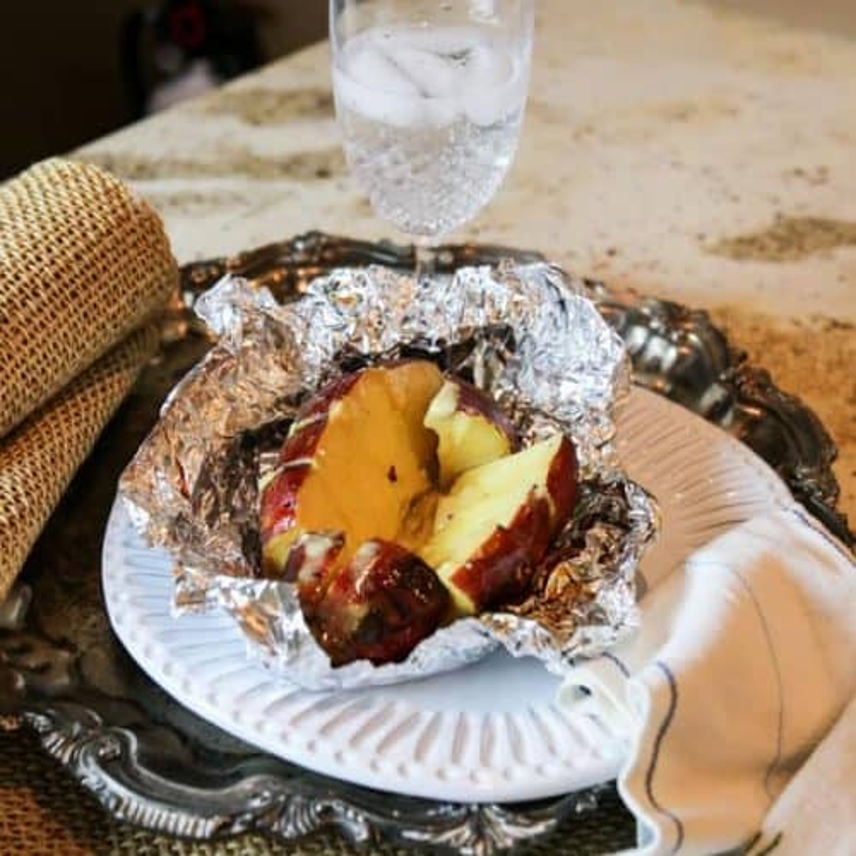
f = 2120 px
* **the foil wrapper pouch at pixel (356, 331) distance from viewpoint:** 895 mm
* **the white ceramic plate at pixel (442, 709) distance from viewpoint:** 754 mm
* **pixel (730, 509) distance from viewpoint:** 854 mm
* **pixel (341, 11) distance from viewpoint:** 927 mm
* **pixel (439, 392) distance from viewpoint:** 833 mm
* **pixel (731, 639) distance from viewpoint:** 737 mm
